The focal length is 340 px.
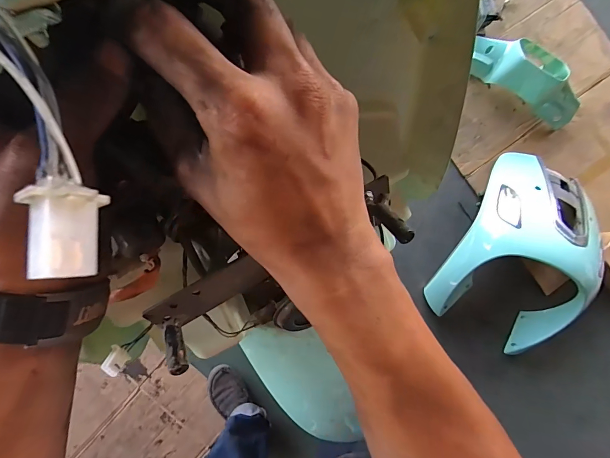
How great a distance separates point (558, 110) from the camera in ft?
3.816

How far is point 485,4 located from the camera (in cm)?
108.5

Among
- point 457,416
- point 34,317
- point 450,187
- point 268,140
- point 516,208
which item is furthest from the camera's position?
point 450,187

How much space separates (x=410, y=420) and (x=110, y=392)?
3.721 feet

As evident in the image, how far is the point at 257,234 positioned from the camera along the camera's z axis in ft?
0.471

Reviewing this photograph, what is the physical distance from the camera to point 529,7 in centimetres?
122.3

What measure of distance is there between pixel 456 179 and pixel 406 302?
3.612ft

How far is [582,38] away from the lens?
121.2 centimetres

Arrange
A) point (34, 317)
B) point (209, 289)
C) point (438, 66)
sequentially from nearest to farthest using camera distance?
point (34, 317) → point (209, 289) → point (438, 66)

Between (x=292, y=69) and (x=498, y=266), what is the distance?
3.935ft

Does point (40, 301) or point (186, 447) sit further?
point (186, 447)

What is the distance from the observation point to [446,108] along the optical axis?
30.4 centimetres

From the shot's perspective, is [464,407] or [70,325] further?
[464,407]

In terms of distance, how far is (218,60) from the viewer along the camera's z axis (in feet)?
0.375

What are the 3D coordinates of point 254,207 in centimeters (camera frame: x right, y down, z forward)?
(-2.0, -0.9, 13.4)

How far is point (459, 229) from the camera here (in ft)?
3.547

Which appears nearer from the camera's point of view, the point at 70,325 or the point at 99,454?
the point at 70,325

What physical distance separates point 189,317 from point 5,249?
14.7 cm

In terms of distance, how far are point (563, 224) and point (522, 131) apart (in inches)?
15.25

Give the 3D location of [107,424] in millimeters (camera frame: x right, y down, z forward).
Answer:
(-592, 586, 1011)

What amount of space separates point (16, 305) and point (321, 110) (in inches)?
5.73

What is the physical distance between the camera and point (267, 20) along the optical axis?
0.125m

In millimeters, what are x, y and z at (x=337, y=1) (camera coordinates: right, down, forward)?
(24, -171, 253)
